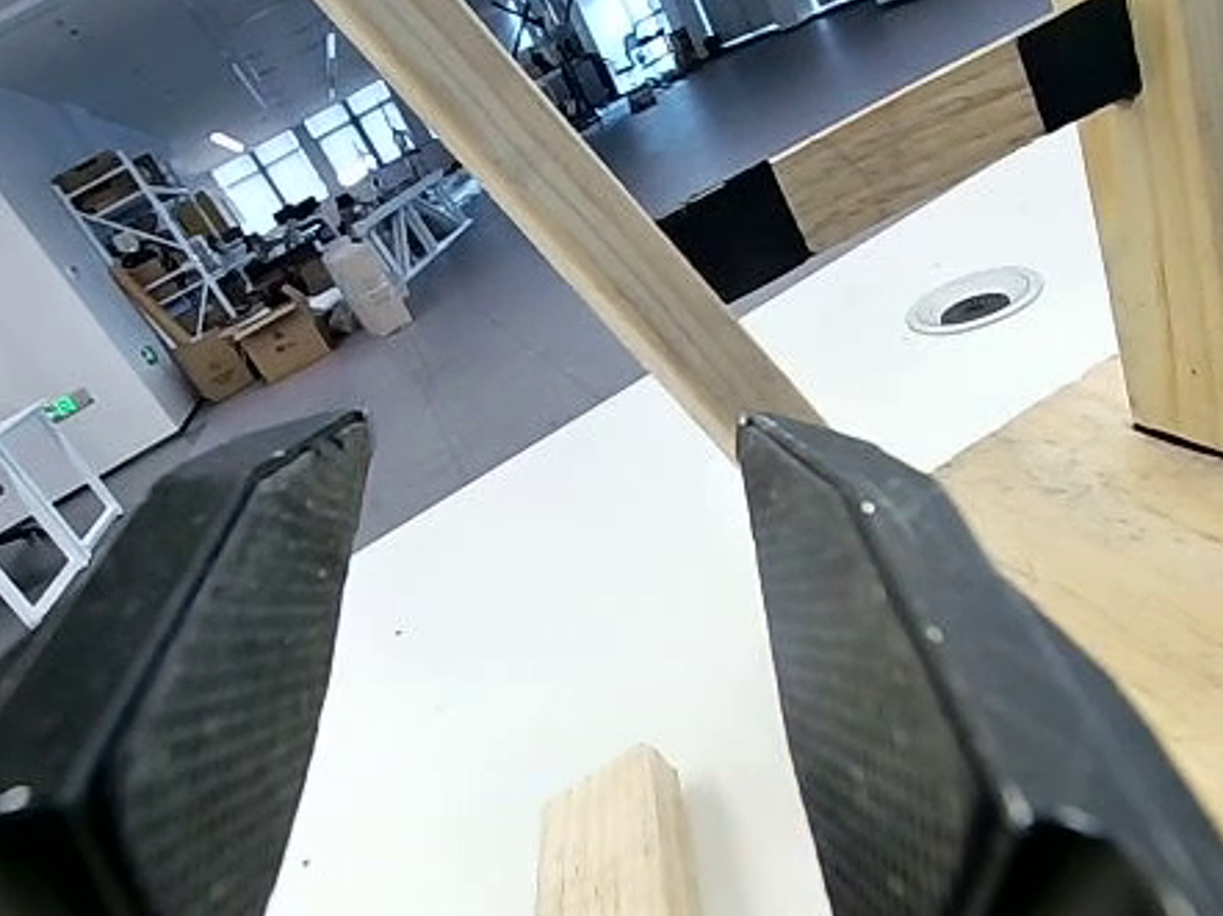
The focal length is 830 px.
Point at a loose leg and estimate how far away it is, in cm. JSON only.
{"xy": [621, 906], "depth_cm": 18.4}
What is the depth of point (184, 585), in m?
0.06
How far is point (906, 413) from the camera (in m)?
0.34
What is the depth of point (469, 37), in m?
0.16
